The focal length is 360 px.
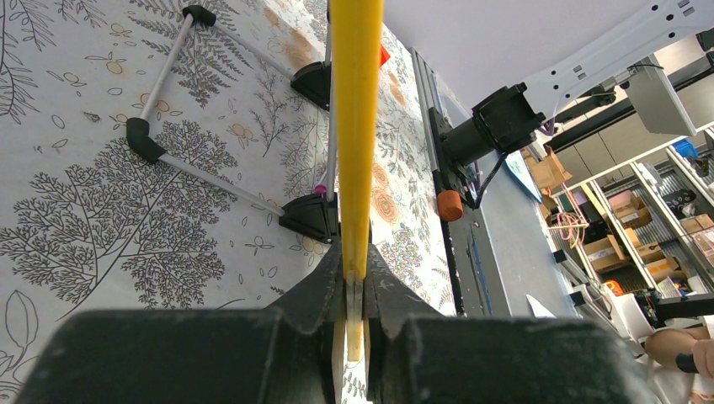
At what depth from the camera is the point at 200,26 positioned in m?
0.280

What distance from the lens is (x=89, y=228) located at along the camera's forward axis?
0.517ft

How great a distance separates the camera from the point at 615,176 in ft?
12.989

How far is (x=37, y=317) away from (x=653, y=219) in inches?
187.19

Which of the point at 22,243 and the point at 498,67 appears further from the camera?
the point at 498,67

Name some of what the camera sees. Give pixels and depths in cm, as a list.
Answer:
- yellow strip [354, 126]: 5.9 cm

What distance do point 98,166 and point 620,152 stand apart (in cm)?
457.5

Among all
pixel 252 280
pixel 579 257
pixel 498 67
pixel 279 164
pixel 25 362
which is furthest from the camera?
pixel 579 257

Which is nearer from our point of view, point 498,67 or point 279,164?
point 279,164

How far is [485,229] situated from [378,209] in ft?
0.907

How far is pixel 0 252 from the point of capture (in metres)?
0.132

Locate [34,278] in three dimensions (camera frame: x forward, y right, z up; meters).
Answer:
(0.136, -0.123, -0.027)

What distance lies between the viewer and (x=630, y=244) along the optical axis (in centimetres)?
364.8

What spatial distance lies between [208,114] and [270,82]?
0.090m

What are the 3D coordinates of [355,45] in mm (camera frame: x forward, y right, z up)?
(48, 0, 21)

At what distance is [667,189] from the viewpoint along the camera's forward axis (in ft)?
12.053

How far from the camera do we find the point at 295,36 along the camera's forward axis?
393 millimetres

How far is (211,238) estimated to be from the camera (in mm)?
201
